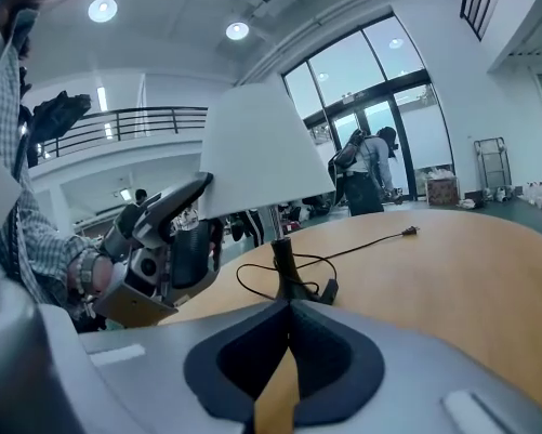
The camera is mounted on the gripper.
Give the range difference of pixel column 339, row 87 relative to pixel column 406, row 300. Use cm.
It's 281 centimeters deeper.
Is pixel column 249, row 146 less than 30 centimeters away from where the picture was taken?
yep
Give me the direct distance from pixel column 299, row 97 to pixel column 249, row 146. Use cm.
Around 475 centimeters.
Need depth of pixel column 439, row 235 from the camera. Use cm.
The camera is 29 centimeters from pixel column 439, row 235.
Guess how far pixel column 347, row 132 is from the lens. Use cm.
Looks like 332 centimeters.
depth from camera for pixel column 299, row 97
Use cm.
Maybe 373 centimeters.
does pixel column 300, row 94 exceed 660 centimeters in distance from the camera
nope
